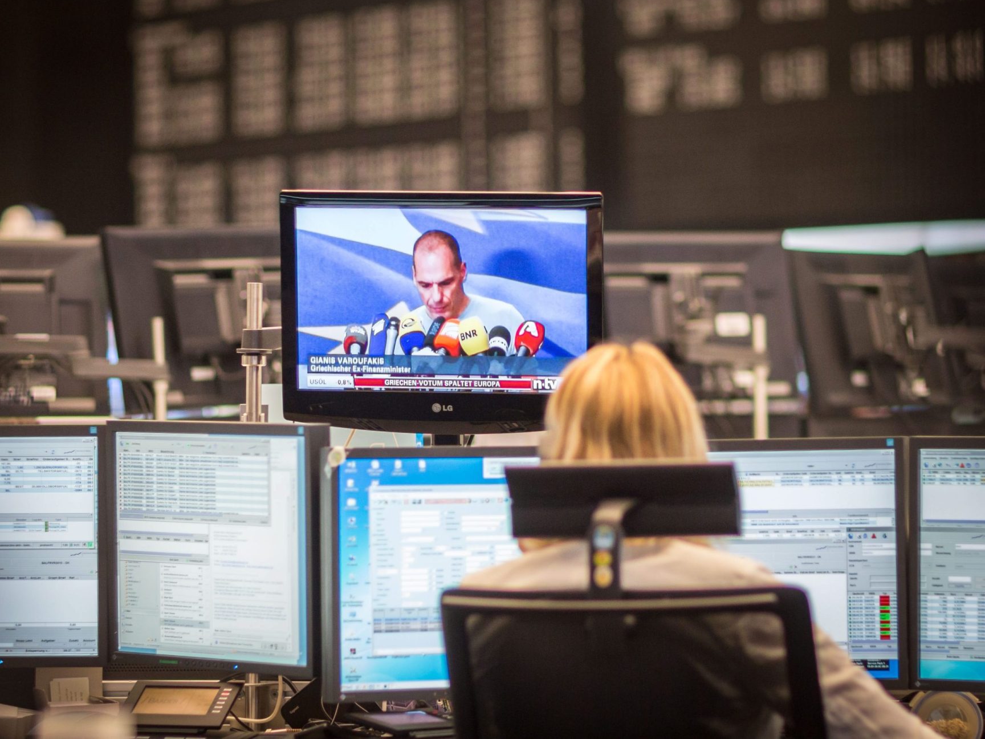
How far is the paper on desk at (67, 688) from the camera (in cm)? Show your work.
Edges: (49, 691), (89, 690)
Physical span: about 5.9 cm
Span in the image = sqrt((89 - 49)^2 + (691 - 690)^2) = 40 px
Focal length: about 3120 px
Distance from the camera = focal length * physical span / span in the image = 3120 * 5.9 / 40 = 460.2 cm
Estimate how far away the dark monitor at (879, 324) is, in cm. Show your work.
Edges: (789, 253), (950, 403)
Physical span: about 39.3 cm
Span in the image = sqrt((950 - 789)^2 + (403 - 253)^2) = 220 px
Distance from the camera = focal length * physical span / span in the image = 3120 * 39.3 / 220 = 557.3 cm
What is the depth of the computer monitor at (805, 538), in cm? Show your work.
Edges: (888, 437), (888, 688)
Physical span: about 35.8 cm
Span in the image = 688 - 437 = 251 px
Distance from the camera = focal length * physical span / span in the image = 3120 * 35.8 / 251 = 445.0 cm
